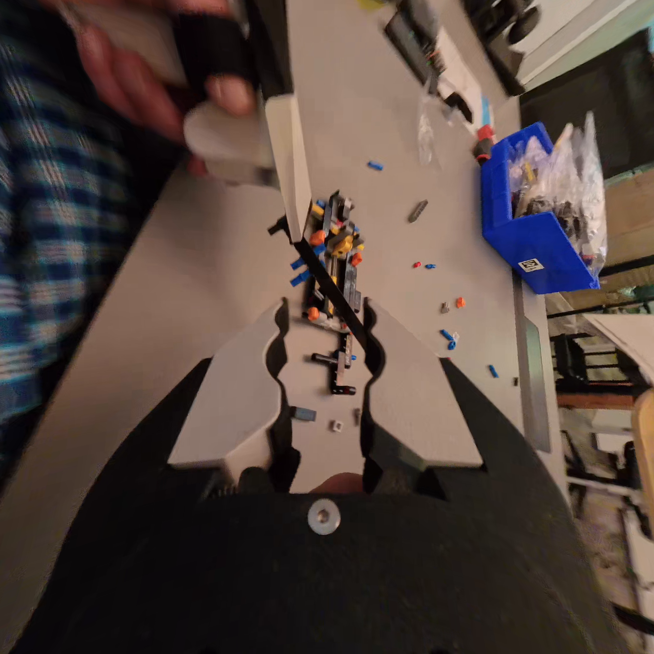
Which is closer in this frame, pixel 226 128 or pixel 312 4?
pixel 226 128

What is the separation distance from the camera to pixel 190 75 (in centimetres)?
12.7

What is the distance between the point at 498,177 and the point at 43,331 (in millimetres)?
649

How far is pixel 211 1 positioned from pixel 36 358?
7.10 inches

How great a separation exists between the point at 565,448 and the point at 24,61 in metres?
3.31

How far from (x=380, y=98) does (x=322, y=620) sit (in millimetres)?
497

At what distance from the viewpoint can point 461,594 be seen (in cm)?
4.1

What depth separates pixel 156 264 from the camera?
17.7cm

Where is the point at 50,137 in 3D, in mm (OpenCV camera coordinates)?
(-148, -102, 147)

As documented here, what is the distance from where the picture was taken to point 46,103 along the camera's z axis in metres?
0.15

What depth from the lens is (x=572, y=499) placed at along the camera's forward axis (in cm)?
216.0

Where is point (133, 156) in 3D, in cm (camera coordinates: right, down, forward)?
(-13.1, -11.5, 18.5)

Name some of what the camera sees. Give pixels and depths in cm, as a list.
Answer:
- model [336, 254]: 26.1 cm
- beam [329, 283]: 16.6 cm

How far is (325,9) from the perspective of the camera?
13.27 inches

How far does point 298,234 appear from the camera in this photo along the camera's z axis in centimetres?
15.7

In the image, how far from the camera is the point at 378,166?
339 mm

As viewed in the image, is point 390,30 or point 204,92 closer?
point 204,92

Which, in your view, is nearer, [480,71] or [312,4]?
[312,4]
